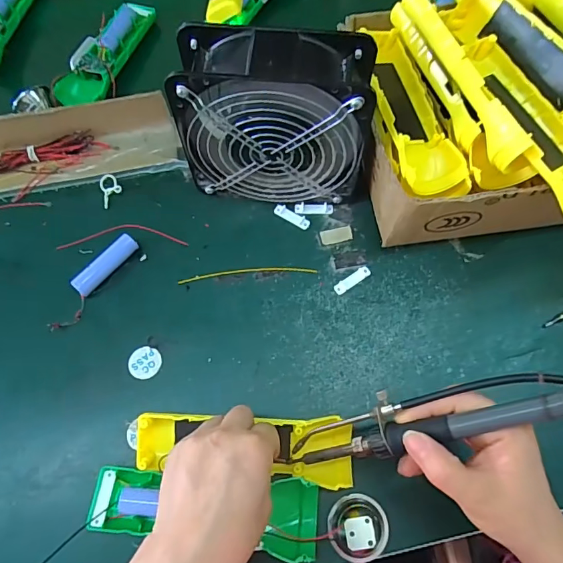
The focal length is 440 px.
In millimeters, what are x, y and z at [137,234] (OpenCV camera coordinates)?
(-139, -46, 425)

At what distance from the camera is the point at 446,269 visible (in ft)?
1.343

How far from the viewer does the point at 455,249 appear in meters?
0.418

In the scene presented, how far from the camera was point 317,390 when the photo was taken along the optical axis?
0.367 meters

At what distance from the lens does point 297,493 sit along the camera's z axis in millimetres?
334

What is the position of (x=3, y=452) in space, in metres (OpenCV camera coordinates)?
(-0.221, 0.136, 0.349)

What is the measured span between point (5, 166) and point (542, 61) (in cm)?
49.7

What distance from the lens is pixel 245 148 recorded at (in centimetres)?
36.2

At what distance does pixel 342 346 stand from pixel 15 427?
278 mm

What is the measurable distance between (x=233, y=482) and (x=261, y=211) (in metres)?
0.258

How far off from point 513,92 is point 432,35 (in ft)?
0.255

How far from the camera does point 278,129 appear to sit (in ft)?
1.119

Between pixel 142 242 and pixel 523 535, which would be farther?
pixel 142 242

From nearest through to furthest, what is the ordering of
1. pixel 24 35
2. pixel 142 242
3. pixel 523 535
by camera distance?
pixel 523 535
pixel 142 242
pixel 24 35

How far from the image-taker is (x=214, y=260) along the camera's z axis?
41.5 cm

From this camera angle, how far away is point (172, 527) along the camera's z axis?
248mm

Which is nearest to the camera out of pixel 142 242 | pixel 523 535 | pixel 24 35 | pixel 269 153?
pixel 523 535

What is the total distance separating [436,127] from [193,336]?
27.3cm

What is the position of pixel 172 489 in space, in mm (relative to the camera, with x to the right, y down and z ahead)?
(-65, 124, 262)

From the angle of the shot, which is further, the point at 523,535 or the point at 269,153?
the point at 269,153

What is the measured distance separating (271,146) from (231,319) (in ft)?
0.503

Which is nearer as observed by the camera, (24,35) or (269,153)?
(269,153)

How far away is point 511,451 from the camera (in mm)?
250
